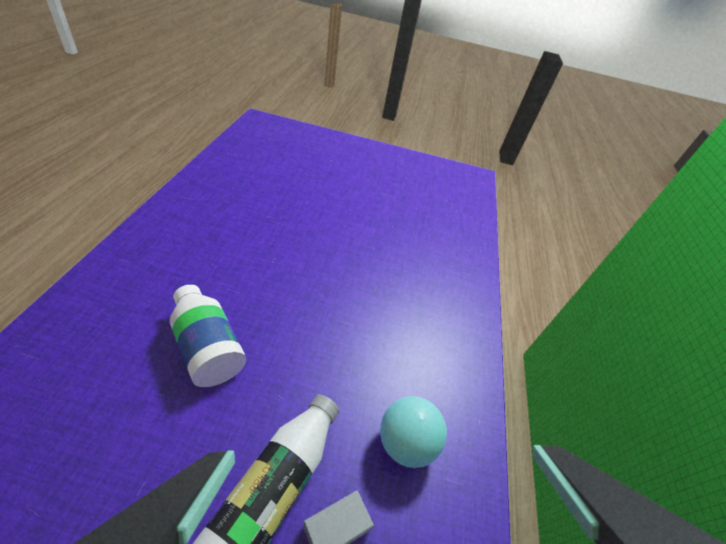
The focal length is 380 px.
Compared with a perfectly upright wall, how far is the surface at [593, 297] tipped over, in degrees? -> 0
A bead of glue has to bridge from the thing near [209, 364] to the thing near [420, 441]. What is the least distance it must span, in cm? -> 16.0
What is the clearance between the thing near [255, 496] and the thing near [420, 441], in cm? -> 4.4
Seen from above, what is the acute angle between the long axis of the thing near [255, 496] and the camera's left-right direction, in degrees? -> 60
